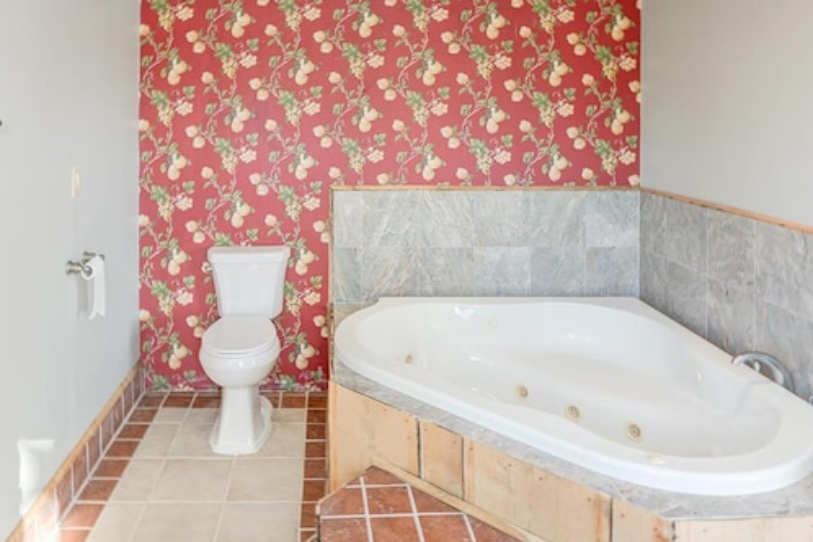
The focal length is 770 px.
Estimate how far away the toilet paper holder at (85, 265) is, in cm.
287.3
